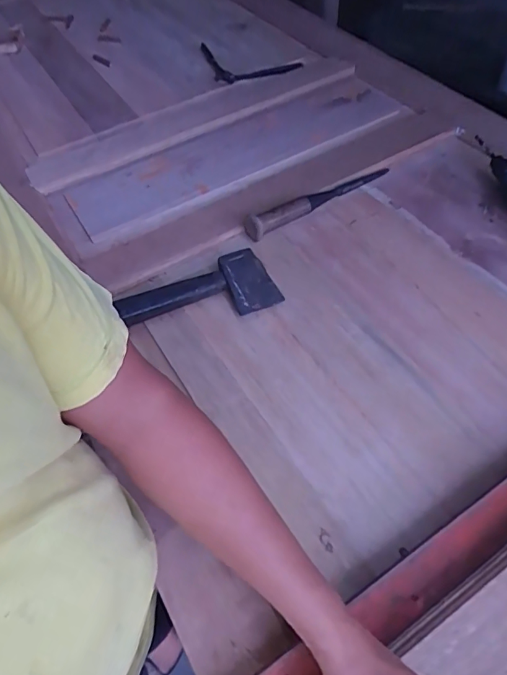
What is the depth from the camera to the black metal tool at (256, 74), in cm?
113.5
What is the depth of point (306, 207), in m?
0.82
